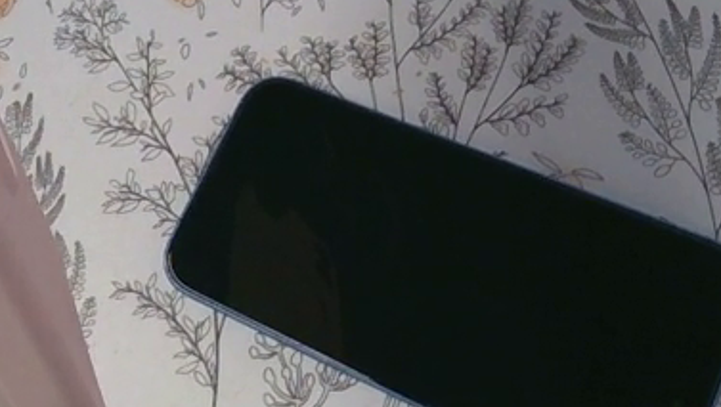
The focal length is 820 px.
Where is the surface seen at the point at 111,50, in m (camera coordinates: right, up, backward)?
(-0.081, 0.050, -0.260)

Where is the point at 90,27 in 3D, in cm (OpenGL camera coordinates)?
(-8.9, 5.8, -26.3)

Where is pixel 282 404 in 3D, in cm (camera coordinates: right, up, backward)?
(-2.2, -5.6, -22.9)

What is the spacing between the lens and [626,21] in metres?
0.248

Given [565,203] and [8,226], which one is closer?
[8,226]

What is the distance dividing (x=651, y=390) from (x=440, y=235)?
65 millimetres

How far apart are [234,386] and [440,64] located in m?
0.112

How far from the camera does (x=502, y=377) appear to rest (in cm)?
21.8

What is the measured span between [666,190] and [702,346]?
0.144 feet

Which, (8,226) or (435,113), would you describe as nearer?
(8,226)

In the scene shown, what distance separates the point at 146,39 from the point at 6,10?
53mm

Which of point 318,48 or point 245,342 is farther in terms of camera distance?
point 318,48

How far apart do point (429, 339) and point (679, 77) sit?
4.04 inches

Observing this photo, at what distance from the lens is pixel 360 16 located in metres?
0.256

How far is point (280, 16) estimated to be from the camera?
258mm

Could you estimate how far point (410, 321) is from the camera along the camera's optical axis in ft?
0.735

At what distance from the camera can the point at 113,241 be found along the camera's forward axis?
244 millimetres

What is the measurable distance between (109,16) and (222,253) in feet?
0.304

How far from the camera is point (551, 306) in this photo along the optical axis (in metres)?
0.222

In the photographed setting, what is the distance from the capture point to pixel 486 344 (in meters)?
0.221

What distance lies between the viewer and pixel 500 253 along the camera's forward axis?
0.227 m

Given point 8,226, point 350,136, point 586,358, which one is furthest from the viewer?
point 350,136

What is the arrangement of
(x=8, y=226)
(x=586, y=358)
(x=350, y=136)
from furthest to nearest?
(x=350, y=136), (x=586, y=358), (x=8, y=226)
